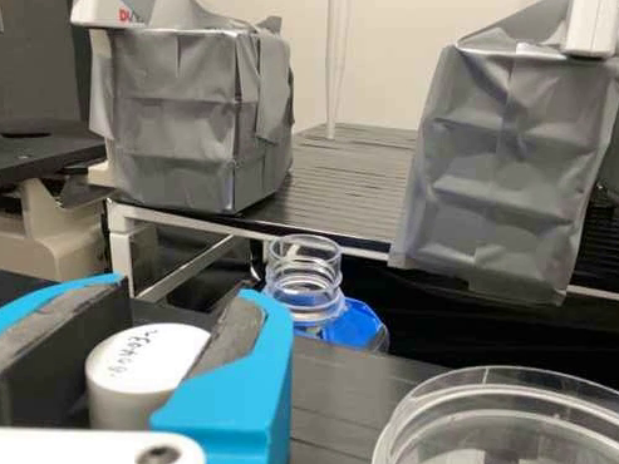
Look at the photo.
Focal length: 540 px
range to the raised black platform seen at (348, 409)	18.1 cm
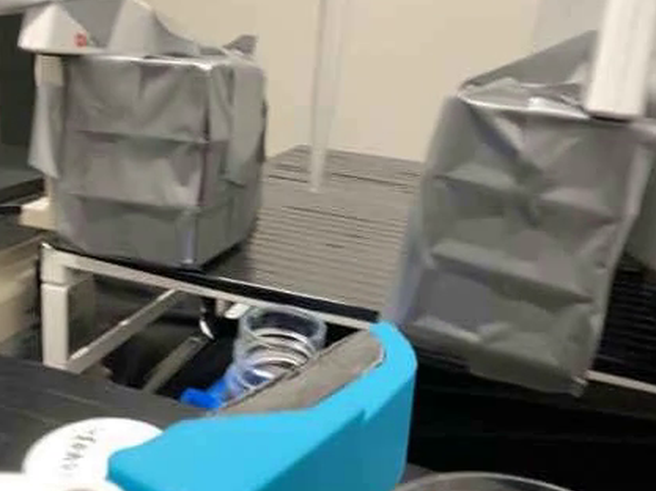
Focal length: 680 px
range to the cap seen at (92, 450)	17.9 cm
